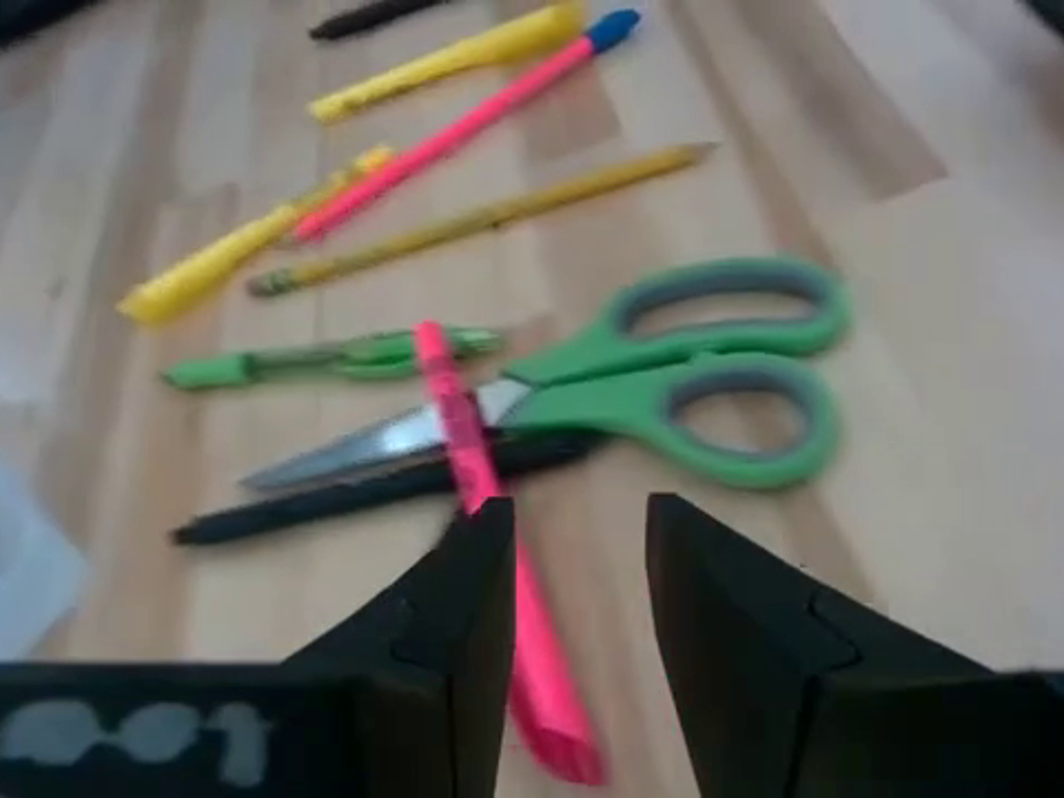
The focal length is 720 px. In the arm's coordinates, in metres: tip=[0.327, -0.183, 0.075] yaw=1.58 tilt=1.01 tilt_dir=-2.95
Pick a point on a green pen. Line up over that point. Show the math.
Green pen: at (318, 362)
Where the gripper would land: (658, 675)
Offset right in the image ≈ -0.108 m
Offset up in the image ≈ 0.116 m
Image right, in the arm's axes = (cos(yaw), sin(yaw)) = (cos(1.58), sin(1.58)) = (-0.009, 1.000)
Image up, in the arm's axes = (-sin(yaw), cos(yaw)) = (-1.000, -0.009)
Move = offset right × image right + offset up × image up = -0.108 × (-0.009, 1.000) + 0.116 × (-1.000, -0.009) = (-0.115, -0.109) m
Goal = tip + move = (0.327, -0.183) + (-0.115, -0.109) = (0.212, -0.292) m
Length of the move = √((-0.115)² + (-0.109)²) = 0.158 m
Lined up before moving (within 0.02 m)? 0.158 ≥ 0.02, so no
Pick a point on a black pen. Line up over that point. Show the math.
Black pen: at (362, 493)
Where the gripper would land: (658, 675)
Offset right in the image ≈ -0.082 m
Offset up in the image ≈ 0.059 m
Image right, in the arm's axes = (cos(yaw), sin(yaw)) = (cos(1.58), sin(1.58)) = (-0.009, 1.000)
Image up, in the arm's axes = (-sin(yaw), cos(yaw)) = (-1.000, -0.009)
Move = offset right × image right + offset up × image up = -0.082 × (-0.009, 1.000) + 0.059 × (-1.000, -0.009) = (-0.058, -0.083) m
Goal = tip + move = (0.327, -0.183) + (-0.058, -0.083) = (0.269, -0.266) m
Length of the move = √((-0.058)² + (-0.083)²) = 0.101 m
Lined up before moving (within 0.02 m)? 0.101 ≥ 0.02, so no
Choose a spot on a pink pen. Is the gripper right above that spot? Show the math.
Pink pen: at (541, 666)
Where the gripper would land: (658, 675)
Offset right in the image ≈ -0.027 m
Offset up in the image ≈ 0.001 m
Image right, in the arm's axes = (cos(yaw), sin(yaw)) = (cos(1.58), sin(1.58)) = (-0.009, 1.000)
Image up, in the arm's axes = (-sin(yaw), cos(yaw)) = (-1.000, -0.009)
Move = offset right × image right + offset up × image up = -0.027 × (-0.009, 1.000) + 0.001 × (-1.000, -0.009) = (-0.001, -0.027) m
Goal = tip + move = (0.327, -0.183) + (-0.001, -0.027) = (0.326, -0.210) m
Length of the move = √((-0.001)² + (-0.027)²) = 0.027 m
Lined up (within 0.02 m)? 0.027 ≥ 0.02, so no
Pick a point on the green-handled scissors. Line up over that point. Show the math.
Green-handled scissors: at (697, 389)
Where the gripper would land: (658, 675)
Offset right in the image ≈ 0.021 m
Offset up in the image ≈ 0.074 m
Image right, in the arm's axes = (cos(yaw), sin(yaw)) = (cos(1.58), sin(1.58)) = (-0.009, 1.000)
Image up, in the arm's axes = (-sin(yaw), cos(yaw)) = (-1.000, -0.009)
Move = offset right × image right + offset up × image up = 0.021 × (-0.009, 1.000) + 0.074 × (-1.000, -0.009) = (-0.074, 0.020) m
Goal = tip + move = (0.327, -0.183) + (-0.074, 0.020) = (0.253, -0.163) m
Length of the move = √((-0.074)² + 0.020²) = 0.077 m
Lined up before moving (within 0.02 m)? 0.077 ≥ 0.02, so no
